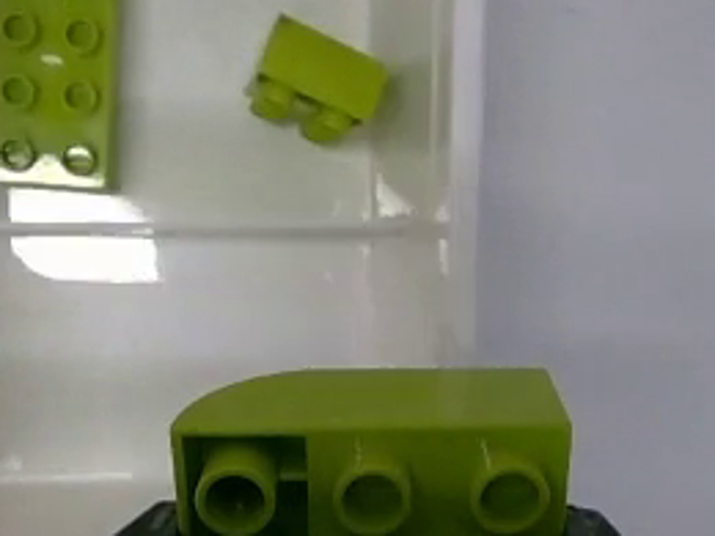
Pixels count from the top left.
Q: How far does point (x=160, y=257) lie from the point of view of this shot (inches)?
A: 12.9in
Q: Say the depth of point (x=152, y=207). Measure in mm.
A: 327mm
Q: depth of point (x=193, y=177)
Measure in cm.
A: 32.8cm
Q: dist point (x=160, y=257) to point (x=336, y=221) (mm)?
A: 54mm
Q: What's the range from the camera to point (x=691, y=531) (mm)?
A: 353mm
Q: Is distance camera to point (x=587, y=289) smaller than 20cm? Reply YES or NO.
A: NO
